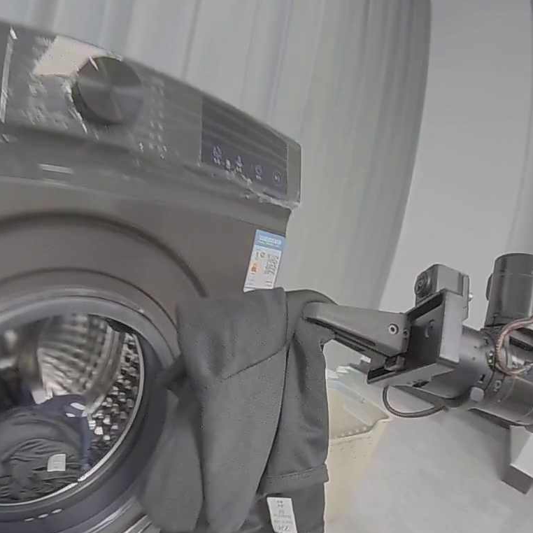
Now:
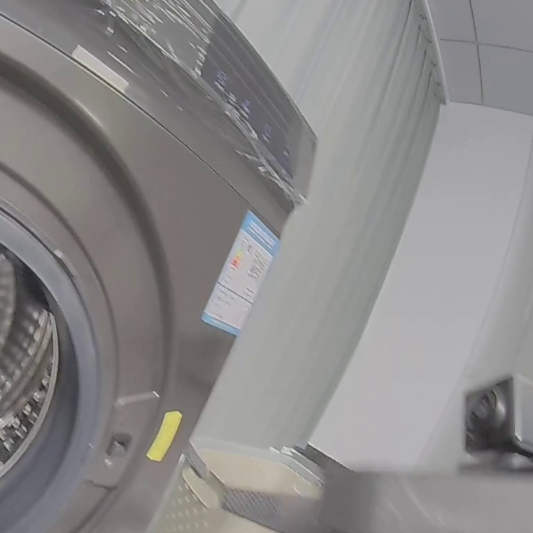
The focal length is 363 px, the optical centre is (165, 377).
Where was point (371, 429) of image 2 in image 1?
hidden
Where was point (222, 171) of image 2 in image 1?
[230, 214]
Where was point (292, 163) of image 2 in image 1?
[283, 182]
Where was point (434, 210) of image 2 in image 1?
[447, 107]
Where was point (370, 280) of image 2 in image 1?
[394, 190]
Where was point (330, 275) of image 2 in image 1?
[352, 197]
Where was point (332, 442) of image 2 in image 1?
hidden
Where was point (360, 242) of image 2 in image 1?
[376, 156]
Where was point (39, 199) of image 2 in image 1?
[119, 282]
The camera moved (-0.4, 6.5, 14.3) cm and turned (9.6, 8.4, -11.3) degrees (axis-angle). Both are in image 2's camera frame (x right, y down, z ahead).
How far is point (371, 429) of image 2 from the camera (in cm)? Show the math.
Same point in image 1: hidden, so can't triangulate
Depth ≈ 207.9 cm
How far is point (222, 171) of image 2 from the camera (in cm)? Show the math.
Same point in image 1: (230, 214)
Lens distortion: too large to triangulate
Depth ≈ 26.9 cm
